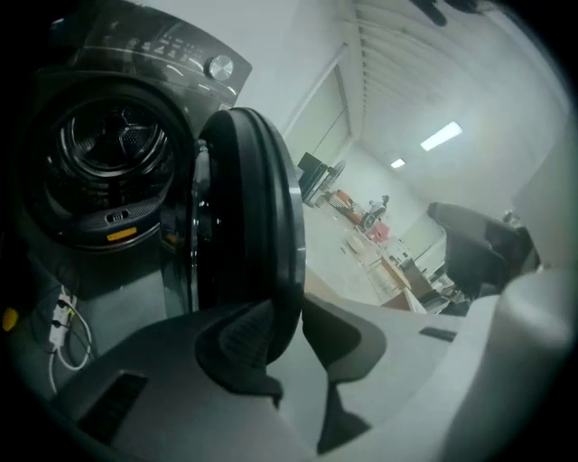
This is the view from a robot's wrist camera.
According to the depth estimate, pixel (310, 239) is 7.4 feet from the camera.
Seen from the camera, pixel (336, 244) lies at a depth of 8.9 feet.
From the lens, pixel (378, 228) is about 14.9 feet away.
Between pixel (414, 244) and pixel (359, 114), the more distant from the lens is pixel (414, 244).
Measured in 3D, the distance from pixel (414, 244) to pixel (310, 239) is 19.0 feet.
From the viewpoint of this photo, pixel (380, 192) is 16.0 feet away.
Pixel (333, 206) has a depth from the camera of 17.7 feet.
